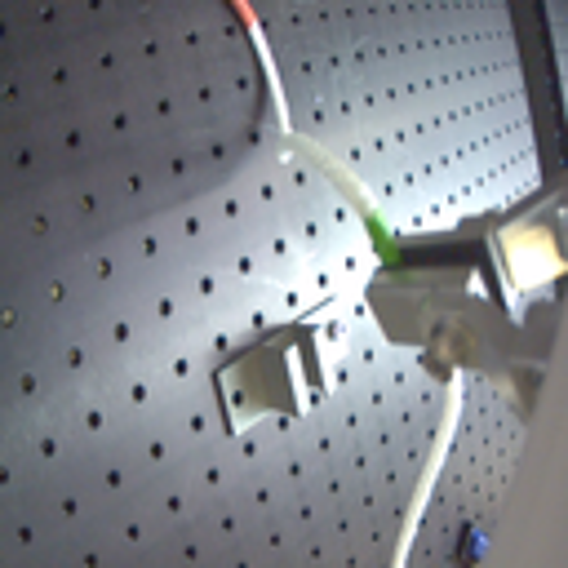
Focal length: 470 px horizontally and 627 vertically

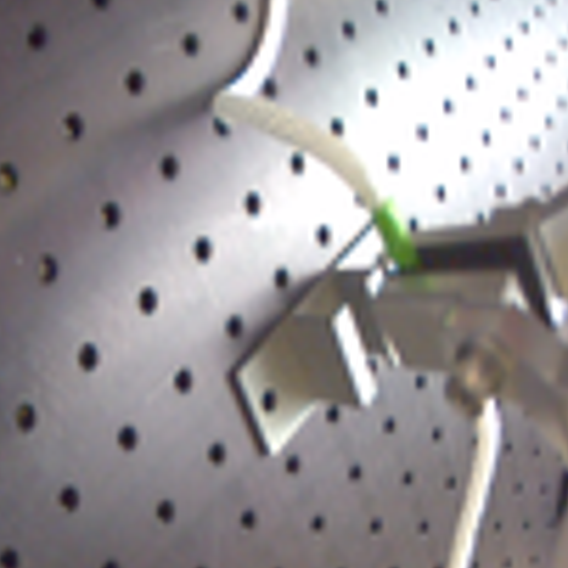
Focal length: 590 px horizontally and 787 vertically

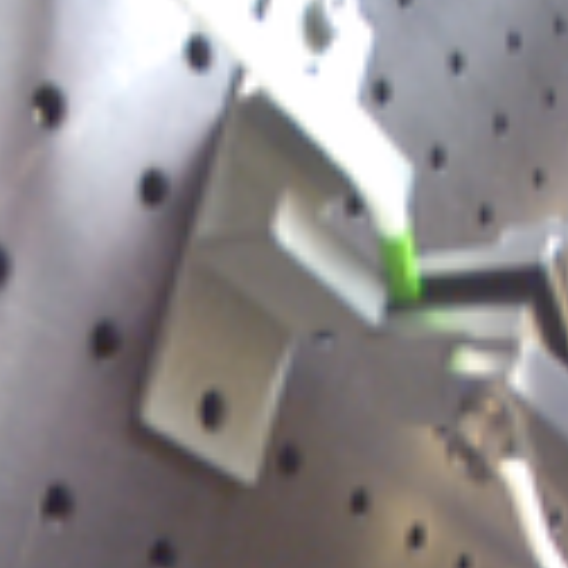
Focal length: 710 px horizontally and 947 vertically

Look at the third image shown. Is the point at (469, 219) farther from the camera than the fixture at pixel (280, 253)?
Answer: yes
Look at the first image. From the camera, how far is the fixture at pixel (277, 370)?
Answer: about 0.246 m
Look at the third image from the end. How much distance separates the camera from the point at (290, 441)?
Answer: about 0.272 m
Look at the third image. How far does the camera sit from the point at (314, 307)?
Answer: about 0.137 m
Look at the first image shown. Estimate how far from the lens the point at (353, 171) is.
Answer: about 0.299 m
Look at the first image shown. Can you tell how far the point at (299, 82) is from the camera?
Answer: about 0.274 m
